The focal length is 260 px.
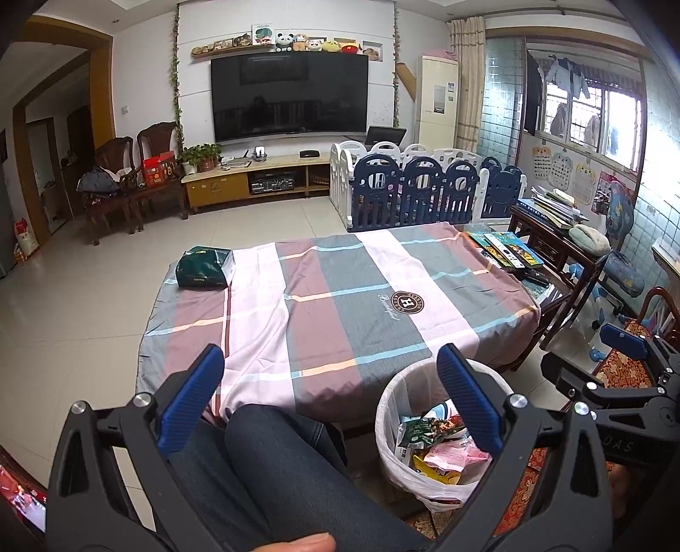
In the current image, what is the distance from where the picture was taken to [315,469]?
0.876 ft

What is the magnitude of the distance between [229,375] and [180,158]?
245.2 centimetres

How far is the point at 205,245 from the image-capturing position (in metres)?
1.86

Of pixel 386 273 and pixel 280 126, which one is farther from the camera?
pixel 280 126

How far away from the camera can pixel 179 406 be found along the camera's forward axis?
0.07 m

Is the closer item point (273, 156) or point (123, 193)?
point (123, 193)

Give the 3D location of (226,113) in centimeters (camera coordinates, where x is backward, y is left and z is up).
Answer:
(-219.1, 106.0, 165.7)

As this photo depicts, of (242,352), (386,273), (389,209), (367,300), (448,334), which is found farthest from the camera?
(389,209)

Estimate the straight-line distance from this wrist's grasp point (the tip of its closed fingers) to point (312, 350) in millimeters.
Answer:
386

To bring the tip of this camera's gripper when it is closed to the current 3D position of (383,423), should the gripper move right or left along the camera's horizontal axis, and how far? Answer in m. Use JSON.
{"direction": "right", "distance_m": 0.088}

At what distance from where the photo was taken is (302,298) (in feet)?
2.04

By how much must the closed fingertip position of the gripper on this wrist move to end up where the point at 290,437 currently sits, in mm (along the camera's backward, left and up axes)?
(-179, 53, -196)

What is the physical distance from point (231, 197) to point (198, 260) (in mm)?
1940

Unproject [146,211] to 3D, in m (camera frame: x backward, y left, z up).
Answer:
(-2.364, 2.050, 0.690)

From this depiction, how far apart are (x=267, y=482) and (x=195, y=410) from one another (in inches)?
10.31

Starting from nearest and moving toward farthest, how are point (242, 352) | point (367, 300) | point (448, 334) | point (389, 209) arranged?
point (242, 352) → point (448, 334) → point (367, 300) → point (389, 209)

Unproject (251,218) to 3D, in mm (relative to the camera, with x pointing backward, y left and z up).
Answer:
(-2208, 685, 478)

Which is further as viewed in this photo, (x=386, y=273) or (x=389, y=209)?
(x=389, y=209)

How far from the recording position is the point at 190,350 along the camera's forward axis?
1.573ft

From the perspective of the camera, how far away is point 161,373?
1.349 ft

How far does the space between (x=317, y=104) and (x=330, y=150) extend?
558mm

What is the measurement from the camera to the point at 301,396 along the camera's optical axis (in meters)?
0.41

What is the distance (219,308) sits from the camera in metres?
0.59

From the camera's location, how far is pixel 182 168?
216.1 cm

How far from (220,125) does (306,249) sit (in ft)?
7.60

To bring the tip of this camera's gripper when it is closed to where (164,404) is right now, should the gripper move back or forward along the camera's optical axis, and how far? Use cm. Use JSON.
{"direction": "back", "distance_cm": 5.8}

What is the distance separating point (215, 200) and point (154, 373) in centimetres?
223.5
